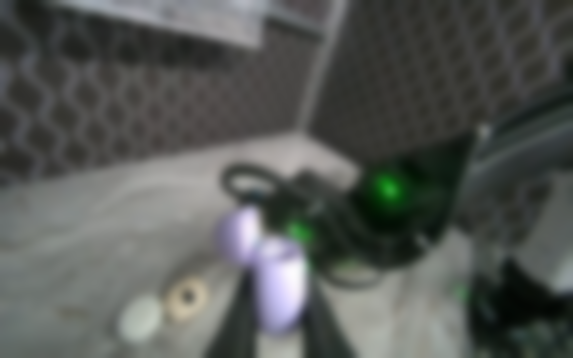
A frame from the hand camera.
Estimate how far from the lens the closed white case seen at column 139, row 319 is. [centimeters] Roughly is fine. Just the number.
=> 25
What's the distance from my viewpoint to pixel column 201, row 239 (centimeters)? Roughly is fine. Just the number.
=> 38
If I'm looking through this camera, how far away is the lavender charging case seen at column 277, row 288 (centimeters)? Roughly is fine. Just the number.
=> 7
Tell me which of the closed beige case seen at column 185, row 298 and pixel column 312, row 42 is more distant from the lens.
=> pixel column 312, row 42
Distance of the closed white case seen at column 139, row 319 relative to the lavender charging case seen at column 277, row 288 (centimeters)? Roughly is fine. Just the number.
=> 29
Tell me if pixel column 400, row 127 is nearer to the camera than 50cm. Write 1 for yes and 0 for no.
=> 0
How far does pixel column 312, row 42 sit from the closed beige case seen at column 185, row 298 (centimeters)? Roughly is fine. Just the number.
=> 87
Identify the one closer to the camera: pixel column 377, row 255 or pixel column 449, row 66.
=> pixel column 377, row 255
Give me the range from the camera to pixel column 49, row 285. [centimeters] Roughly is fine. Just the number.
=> 27
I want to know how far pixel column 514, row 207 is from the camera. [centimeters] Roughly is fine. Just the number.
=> 56
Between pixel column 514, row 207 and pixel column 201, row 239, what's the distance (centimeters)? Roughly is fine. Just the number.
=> 83
